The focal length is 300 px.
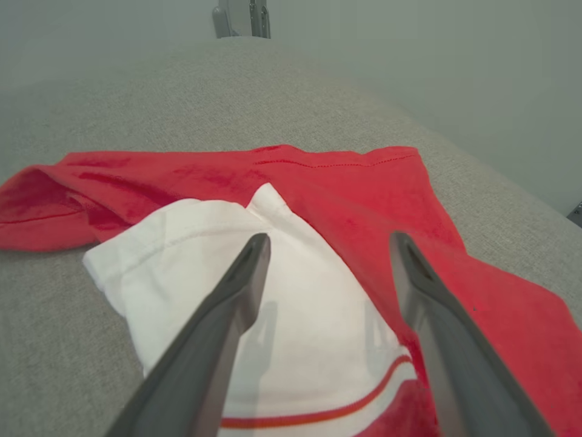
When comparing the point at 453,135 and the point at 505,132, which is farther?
the point at 453,135

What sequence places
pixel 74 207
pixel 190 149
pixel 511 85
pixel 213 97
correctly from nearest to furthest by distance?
pixel 74 207, pixel 190 149, pixel 213 97, pixel 511 85

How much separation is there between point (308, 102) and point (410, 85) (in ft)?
1.088

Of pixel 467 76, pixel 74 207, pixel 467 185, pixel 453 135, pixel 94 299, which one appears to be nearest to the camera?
pixel 94 299

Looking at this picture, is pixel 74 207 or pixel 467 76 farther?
pixel 467 76

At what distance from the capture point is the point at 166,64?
0.402 m

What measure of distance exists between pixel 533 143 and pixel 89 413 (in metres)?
0.601

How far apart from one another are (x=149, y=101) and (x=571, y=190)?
60.2 centimetres

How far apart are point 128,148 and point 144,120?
46 millimetres

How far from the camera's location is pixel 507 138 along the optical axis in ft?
1.526

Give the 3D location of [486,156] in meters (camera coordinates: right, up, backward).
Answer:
(0.350, 0.110, -0.506)

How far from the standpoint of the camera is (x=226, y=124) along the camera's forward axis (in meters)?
0.304

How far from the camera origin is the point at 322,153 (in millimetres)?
254

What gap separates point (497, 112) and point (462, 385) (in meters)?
0.547

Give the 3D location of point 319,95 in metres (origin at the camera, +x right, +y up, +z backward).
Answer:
(0.034, 0.146, -0.354)

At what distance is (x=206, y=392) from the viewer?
63 millimetres

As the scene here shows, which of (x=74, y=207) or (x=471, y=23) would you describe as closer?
(x=74, y=207)

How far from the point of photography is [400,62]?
557mm

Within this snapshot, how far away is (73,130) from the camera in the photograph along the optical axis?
0.298m

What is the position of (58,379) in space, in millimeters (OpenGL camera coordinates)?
(-120, -83, -160)

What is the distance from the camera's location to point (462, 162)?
0.864ft

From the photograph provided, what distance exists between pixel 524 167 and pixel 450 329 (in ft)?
1.780

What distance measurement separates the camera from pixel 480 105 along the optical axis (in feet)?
1.566
